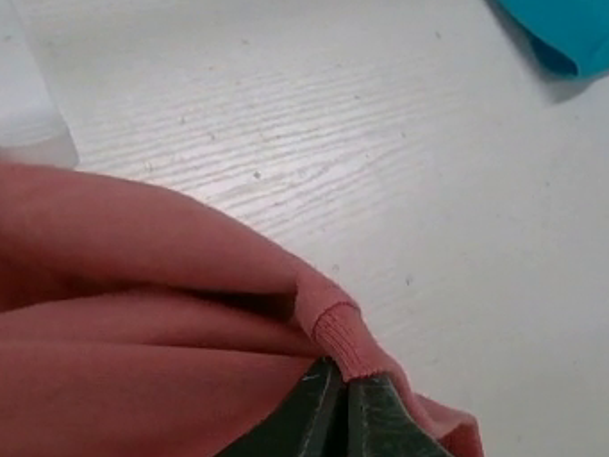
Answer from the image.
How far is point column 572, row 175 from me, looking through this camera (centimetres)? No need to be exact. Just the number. 36
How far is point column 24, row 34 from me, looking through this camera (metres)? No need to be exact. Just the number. 0.28
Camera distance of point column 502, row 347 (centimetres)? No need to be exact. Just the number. 32
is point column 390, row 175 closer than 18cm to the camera No
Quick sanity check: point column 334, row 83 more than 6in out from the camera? Yes
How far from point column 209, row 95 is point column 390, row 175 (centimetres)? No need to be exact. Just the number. 9
